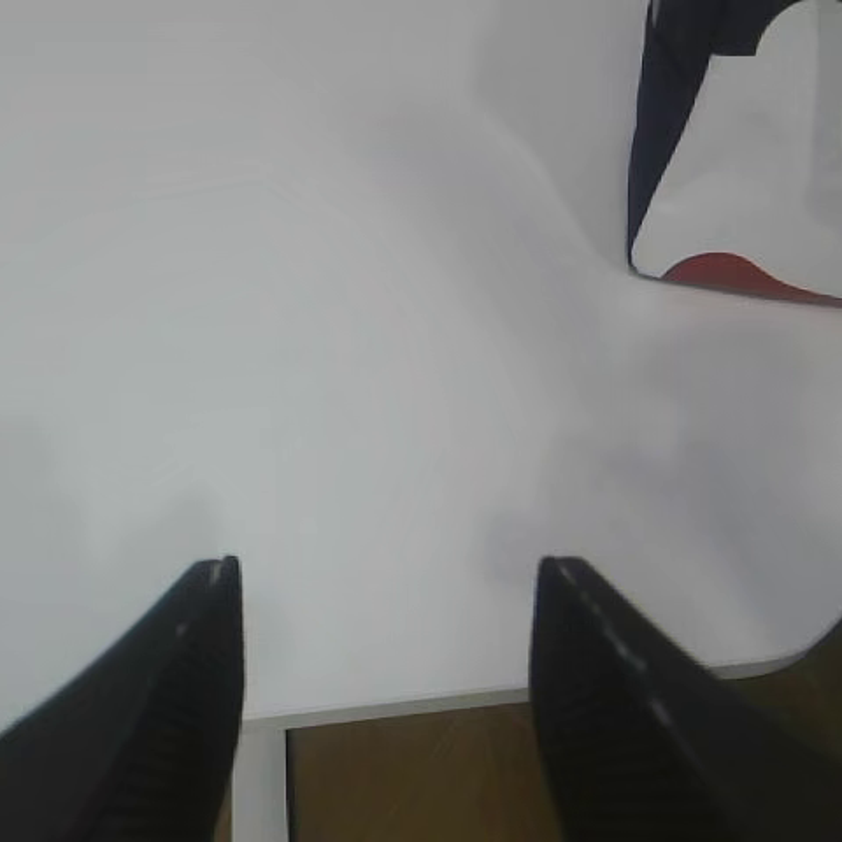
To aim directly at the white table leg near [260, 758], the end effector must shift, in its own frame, down.
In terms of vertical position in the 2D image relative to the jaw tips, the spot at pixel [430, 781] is further down.
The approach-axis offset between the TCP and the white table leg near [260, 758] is 15.3 centimetres.
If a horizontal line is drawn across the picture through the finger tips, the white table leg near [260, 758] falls below it.
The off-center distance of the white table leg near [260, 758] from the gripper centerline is 4.5 centimetres to the left.
